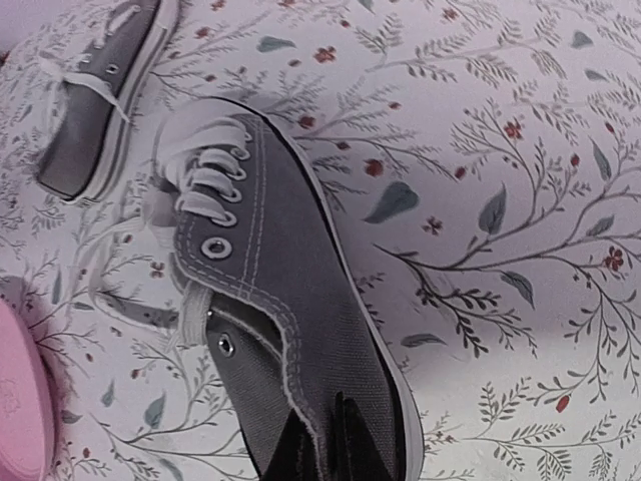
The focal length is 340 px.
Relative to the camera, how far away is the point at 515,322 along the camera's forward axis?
16.6 cm

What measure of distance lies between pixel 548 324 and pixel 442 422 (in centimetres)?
8.2

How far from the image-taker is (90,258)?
0.227m

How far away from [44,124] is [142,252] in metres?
0.134

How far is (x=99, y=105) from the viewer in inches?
8.14

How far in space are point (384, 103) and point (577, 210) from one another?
0.143 metres

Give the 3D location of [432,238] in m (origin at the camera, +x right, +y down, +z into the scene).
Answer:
(0.062, 0.000, 0.185)

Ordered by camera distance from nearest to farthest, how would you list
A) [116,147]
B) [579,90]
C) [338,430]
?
[338,430] < [579,90] < [116,147]

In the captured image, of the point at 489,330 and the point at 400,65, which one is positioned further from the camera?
the point at 400,65

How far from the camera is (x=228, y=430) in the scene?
18.0 cm

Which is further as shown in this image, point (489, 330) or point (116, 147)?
point (116, 147)

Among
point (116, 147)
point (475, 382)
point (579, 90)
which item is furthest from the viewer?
point (116, 147)

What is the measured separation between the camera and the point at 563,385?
0.151 m

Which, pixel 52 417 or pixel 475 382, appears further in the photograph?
pixel 52 417

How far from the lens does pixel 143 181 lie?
232 millimetres

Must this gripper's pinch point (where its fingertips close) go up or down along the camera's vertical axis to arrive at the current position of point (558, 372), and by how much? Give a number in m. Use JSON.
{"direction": "down", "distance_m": 0.024}

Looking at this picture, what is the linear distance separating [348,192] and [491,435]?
0.165 m

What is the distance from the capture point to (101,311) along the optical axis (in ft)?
0.704

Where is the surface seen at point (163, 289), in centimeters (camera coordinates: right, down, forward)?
(-10.5, 3.3, 20.8)

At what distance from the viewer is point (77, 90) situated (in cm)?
19.7

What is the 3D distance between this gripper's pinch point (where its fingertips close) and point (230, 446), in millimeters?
126

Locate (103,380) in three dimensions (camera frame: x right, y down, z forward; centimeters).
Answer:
(-16.2, 10.5, 20.2)

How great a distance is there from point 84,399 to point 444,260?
0.279 m

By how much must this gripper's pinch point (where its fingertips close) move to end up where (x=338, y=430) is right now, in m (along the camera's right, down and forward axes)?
(0.003, -0.005, -0.018)

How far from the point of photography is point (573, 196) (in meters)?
0.173

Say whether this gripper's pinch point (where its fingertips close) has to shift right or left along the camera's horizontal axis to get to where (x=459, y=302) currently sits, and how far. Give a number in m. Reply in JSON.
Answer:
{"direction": "right", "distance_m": 0.074}

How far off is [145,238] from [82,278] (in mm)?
73
